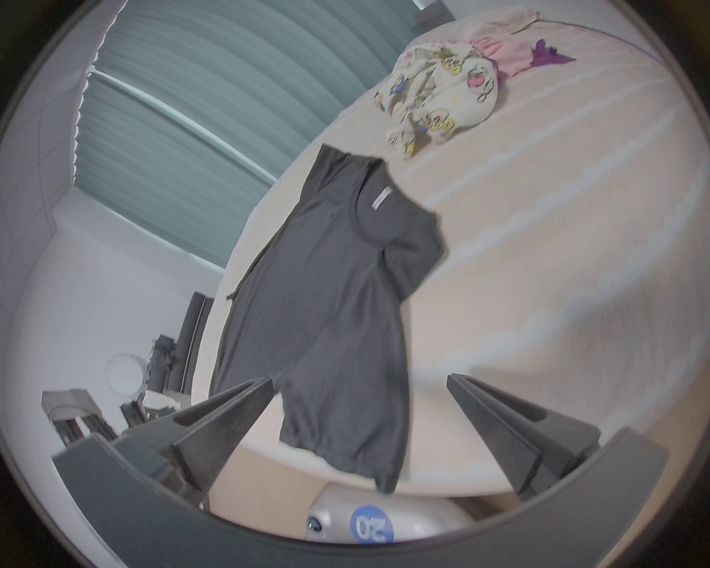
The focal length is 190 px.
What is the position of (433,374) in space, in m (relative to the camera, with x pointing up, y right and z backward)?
(-0.062, 0.055, -0.119)

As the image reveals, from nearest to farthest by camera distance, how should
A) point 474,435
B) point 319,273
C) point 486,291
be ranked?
point 474,435 < point 486,291 < point 319,273

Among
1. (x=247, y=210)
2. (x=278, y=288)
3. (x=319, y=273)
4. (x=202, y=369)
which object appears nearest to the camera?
(x=319, y=273)

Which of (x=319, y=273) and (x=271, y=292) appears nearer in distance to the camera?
(x=319, y=273)

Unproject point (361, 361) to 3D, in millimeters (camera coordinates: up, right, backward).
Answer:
(-66, 6, -158)

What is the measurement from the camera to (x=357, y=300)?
0.627 feet

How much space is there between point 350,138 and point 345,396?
61.8 cm

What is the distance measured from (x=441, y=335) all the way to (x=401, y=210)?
143mm

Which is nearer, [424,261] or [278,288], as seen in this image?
[424,261]

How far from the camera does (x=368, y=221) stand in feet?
0.773

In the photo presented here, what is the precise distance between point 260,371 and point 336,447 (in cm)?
19.1

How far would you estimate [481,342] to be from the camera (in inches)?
4.20

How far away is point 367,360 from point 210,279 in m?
2.770

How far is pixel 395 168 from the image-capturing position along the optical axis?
0.828 feet

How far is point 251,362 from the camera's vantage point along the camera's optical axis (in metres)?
0.305

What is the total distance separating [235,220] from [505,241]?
7.436 ft

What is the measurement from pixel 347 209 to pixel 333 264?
0.310 ft

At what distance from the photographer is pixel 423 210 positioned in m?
0.181

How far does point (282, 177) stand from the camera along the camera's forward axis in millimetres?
1094

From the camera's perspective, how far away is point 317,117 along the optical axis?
1.136 meters

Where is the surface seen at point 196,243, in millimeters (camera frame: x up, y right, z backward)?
(500, -1928, -1909)

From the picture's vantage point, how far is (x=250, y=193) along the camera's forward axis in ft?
5.180

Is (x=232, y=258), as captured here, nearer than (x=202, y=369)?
No
